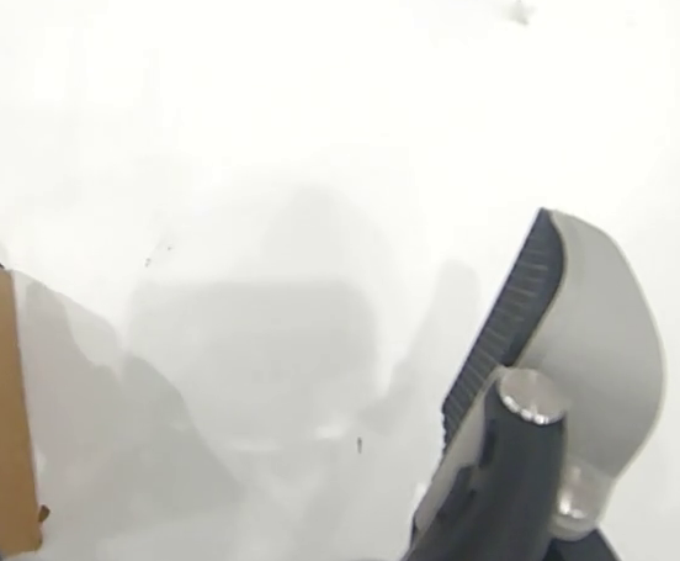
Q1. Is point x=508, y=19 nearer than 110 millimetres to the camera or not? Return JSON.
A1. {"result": false}

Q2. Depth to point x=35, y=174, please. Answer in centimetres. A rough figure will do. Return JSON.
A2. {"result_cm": 18}

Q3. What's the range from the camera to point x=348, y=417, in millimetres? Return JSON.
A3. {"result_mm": 168}

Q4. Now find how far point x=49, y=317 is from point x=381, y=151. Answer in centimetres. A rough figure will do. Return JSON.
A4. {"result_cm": 11}

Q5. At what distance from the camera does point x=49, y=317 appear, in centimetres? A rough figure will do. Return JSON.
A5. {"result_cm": 17}

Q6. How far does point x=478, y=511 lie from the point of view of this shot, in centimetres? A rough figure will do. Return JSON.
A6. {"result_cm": 8}

